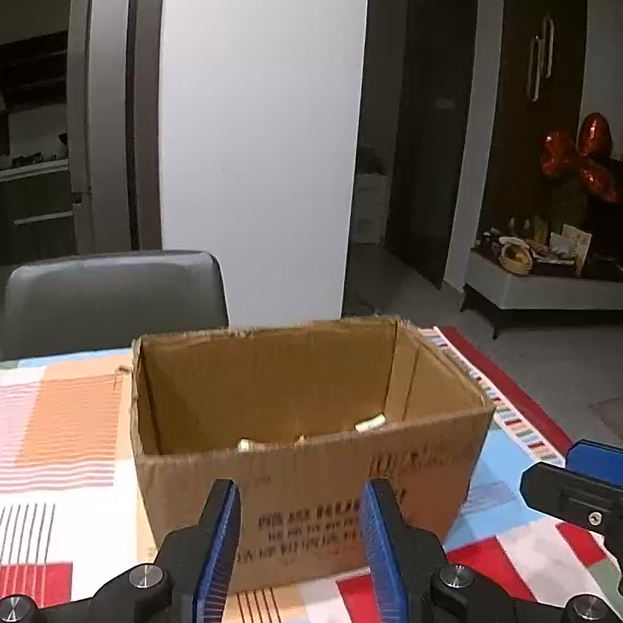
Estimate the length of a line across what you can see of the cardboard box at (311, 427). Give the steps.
True size: about 20.3 cm
Opposite edges: (303, 325), (324, 575)
Size in pixels = sqrt((324 - 303)^2 + (575 - 325)^2) = 251 px
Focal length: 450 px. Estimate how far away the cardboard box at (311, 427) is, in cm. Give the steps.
Depth = focal length * true size / size in pixels = 450 * 20.3 / 251 = 36.4 cm
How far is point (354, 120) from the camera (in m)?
1.209
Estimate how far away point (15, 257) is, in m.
2.822
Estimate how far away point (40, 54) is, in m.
2.219
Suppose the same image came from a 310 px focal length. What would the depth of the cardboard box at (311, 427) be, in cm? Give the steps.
Depth = focal length * true size / size in pixels = 310 * 20.3 / 251 = 25.1 cm
